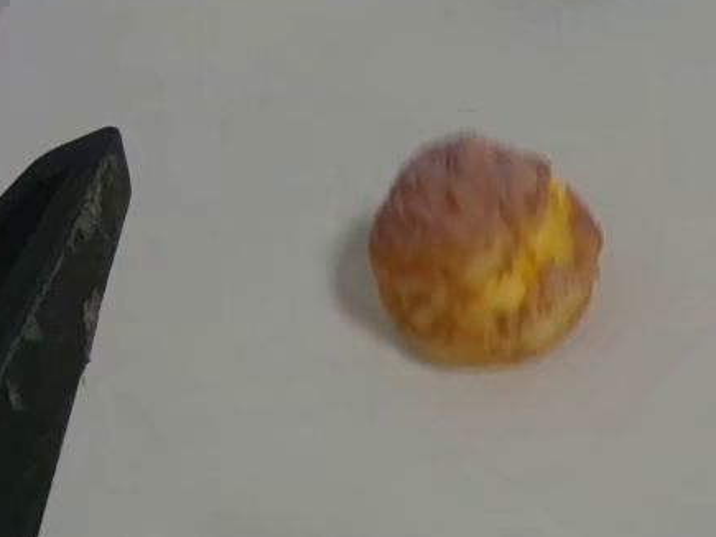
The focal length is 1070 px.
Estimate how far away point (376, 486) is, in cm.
32.9
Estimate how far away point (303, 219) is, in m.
0.418
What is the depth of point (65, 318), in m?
0.099
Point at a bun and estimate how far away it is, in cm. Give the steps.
Position in the image: (483, 269)
Edge pixels: (372, 221), (593, 294)
Size in pixels = √((593 − 372)² + (294 − 221)²) = 233 px
Physical size ≈ 7.7 cm
Distance = focal length × physical size ÷ size in pixels = 1070 × 7.7 ÷ 233 = 35.4 cm
